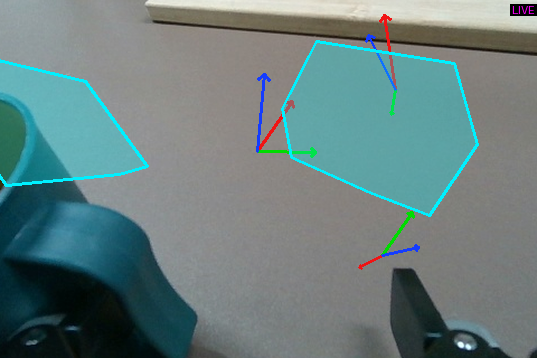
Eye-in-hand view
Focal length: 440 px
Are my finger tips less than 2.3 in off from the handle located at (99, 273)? no
